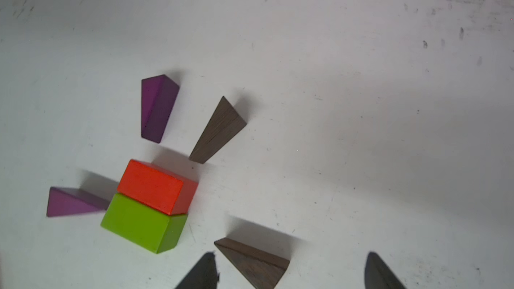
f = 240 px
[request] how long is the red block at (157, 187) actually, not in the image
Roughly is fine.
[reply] 7 centimeters
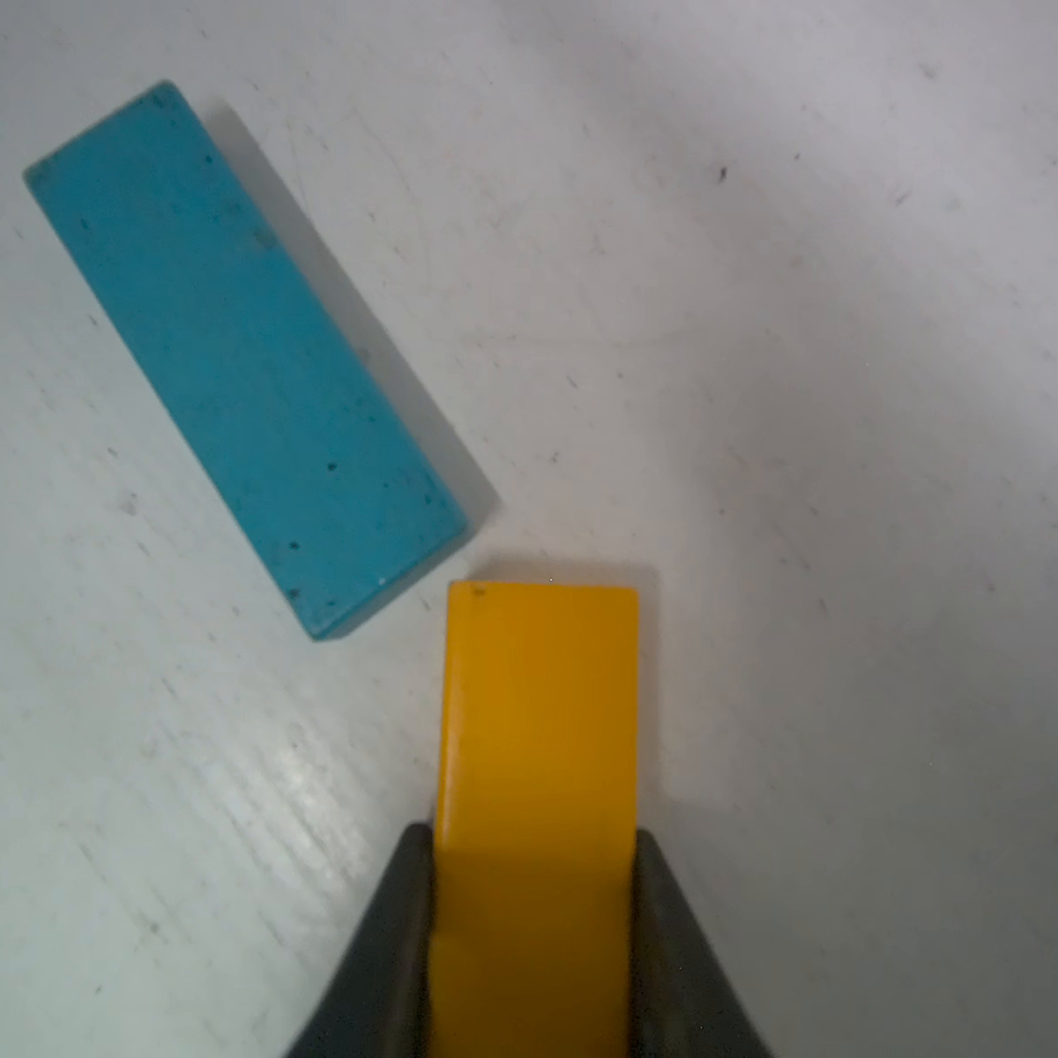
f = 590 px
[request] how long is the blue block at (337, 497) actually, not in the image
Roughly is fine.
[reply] 9 centimeters
